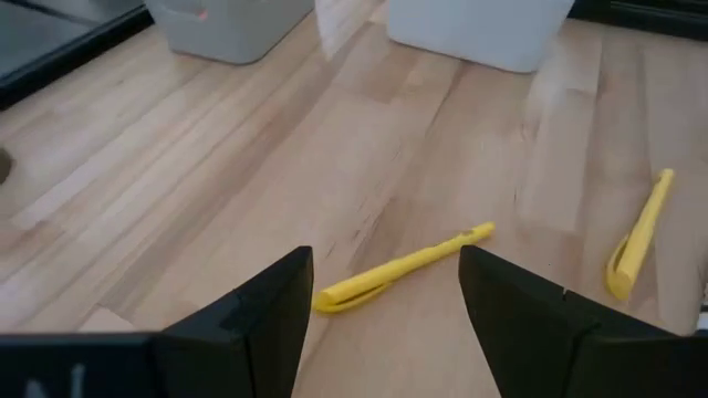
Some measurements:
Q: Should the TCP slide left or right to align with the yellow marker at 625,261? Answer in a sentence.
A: For the yellow marker at 625,261, it's right.
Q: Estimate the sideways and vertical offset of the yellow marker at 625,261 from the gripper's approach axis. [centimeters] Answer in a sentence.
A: Shift 16.7 centimetres to the right and 6.1 centimetres down.
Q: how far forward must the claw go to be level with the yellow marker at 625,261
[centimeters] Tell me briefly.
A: Roughly 11.1 centimetres ahead of the tips.
